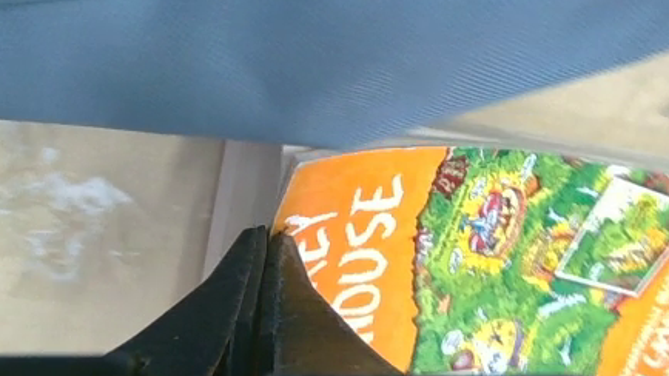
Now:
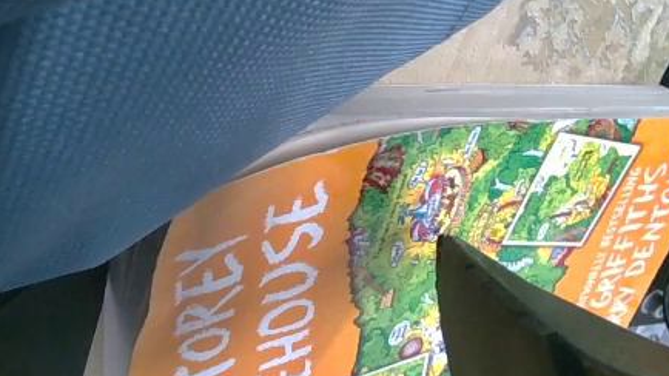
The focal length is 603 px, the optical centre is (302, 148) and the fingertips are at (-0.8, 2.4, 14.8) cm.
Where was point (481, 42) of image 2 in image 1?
[642, 106]
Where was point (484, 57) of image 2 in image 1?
[641, 119]
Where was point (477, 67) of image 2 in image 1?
[631, 125]
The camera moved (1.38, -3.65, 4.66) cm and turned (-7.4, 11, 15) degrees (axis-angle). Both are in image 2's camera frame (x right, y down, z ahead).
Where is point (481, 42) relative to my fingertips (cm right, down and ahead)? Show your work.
Same point in image 1: (642, 106)
Lens distortion: small
With the camera's turn undone = (642, 106) rotated by (7.4, -11, -15) degrees = (480, -34)
Parallax in y = -34 - 42 = -76 px
Pixels from centre = -34 - 148 = -182 px
Depth = (focal length * move down - pixels from centre * move ahead) / parallax = (603 * (-3.65) - (-182) * 4.66) / (-76) = (-2200.95 - (-848.12)) / (-76) = -1352.83 / (-76) = 17.8 cm
Right of the camera = (x - centre x) * depth / focal length = (481 - 302) * 17.8 / 603 = 5.3 cm
Down from the camera = (y - centre y) * depth / focal length = (42 - 148) * 17.8 / 603 = -3.1 cm
From the fingertips = (right, down, depth) - fingertips = (5.3, -3.1, 17.8) - (-0.8, 2.4, 14.8) = (6.1, -5.5, 3.0) cm
Between the fingers? no
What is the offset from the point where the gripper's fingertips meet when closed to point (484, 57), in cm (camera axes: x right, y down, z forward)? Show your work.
Same point in image 1: (641, 119)
Lens distortion: small
With the camera's turn undone = (641, 119) rotated by (7.4, -11, -15) degrees = (481, -22)
Parallax in y = -22 - 57 = -79 px
Pixels from centre = -22 - 148 = -170 px
Depth = (focal length * move down - pixels from centre * move ahead) / parallax = (603 * (-3.65) - (-170) * 4.66) / (-79) = (-2200.95 - (-792.2)) / (-79) = -1408.75 / (-79) = 17.8 cm
Right of the camera = (x - centre x) * depth / focal length = (484 - 302) * 17.8 / 603 = 5.4 cm
Down from the camera = (y - centre y) * depth / focal length = (57 - 148) * 17.8 / 603 = -2.7 cm
From the fingertips = (right, down, depth) - fingertips = (5.4, -2.7, 17.8) - (-0.8, 2.4, 14.8) = (6.2, -5.1, 3.0) cm
Between the fingers? no
